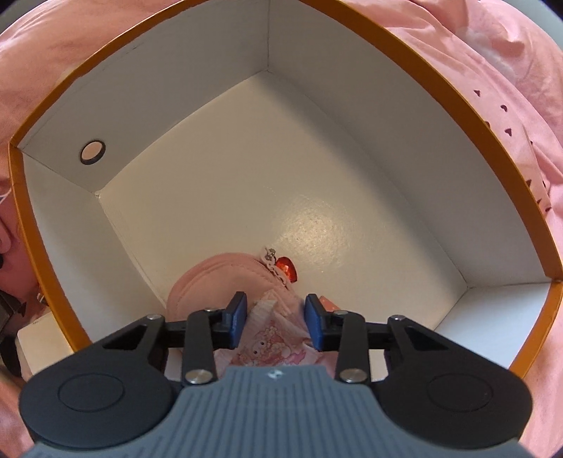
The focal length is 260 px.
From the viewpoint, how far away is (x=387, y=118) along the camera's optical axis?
0.166 m

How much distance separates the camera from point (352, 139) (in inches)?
8.38

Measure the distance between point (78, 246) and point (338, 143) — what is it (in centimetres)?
21.3

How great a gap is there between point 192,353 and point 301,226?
0.495 ft

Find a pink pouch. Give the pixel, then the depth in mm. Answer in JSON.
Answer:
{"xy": [225, 278], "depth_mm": 151}

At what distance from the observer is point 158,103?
168mm

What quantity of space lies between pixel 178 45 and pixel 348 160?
16.1 cm

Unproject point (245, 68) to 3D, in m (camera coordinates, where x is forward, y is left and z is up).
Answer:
(0.201, 0.028, 0.152)

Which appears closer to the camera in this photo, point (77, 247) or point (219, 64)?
point (77, 247)

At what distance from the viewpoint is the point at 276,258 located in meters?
0.197

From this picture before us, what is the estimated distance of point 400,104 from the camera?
14.6 cm

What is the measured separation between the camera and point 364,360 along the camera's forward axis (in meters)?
0.062

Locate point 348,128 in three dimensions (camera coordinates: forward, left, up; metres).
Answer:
(0.211, -0.063, 0.095)

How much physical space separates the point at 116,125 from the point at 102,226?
81 millimetres

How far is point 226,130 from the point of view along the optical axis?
21.2 cm

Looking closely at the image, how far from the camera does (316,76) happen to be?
19.6 centimetres

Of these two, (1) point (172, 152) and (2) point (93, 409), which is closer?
(2) point (93, 409)

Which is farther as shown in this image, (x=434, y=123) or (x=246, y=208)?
(x=246, y=208)
